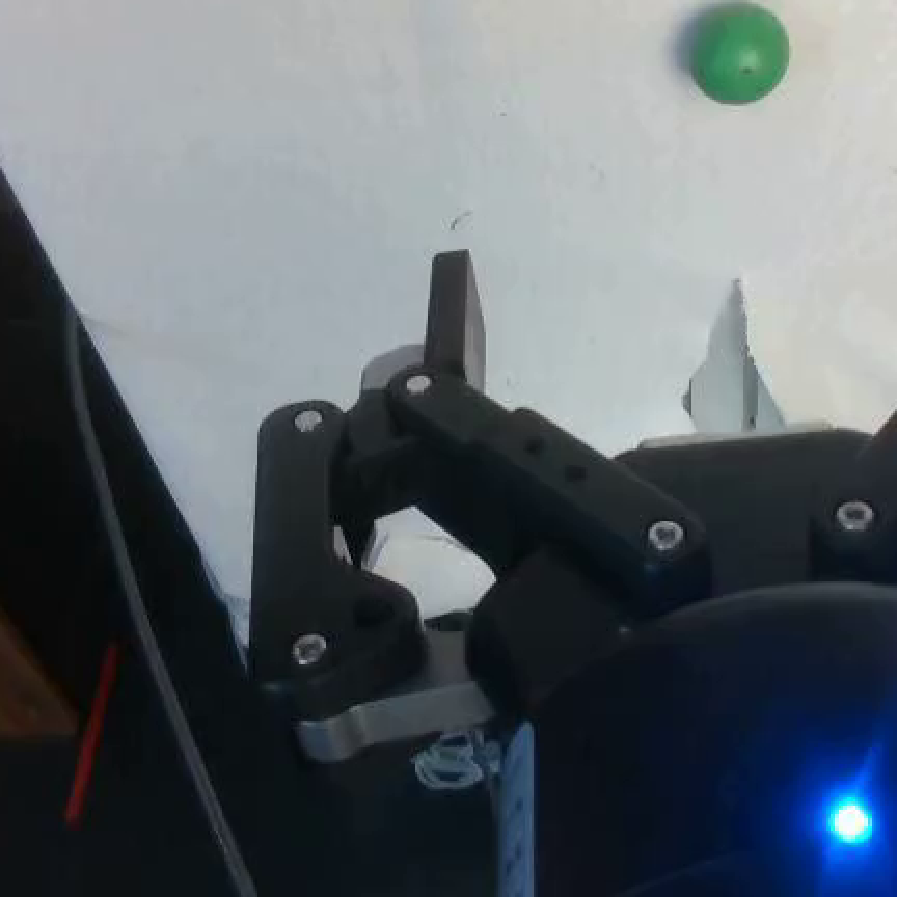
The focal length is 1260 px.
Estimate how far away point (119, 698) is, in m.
1.272
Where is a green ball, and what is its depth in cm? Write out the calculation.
Position in the image: (740, 44)
Edge pixels: (740, 1), (740, 102)
Span in pixels = 102 - 1 = 101 px
Real span ~ 4.3 cm
Depth = focal length * real span / span in pixels = 1260 * 4.3 / 101 = 53.6 cm
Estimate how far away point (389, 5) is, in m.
0.571
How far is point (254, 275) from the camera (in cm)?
69.5
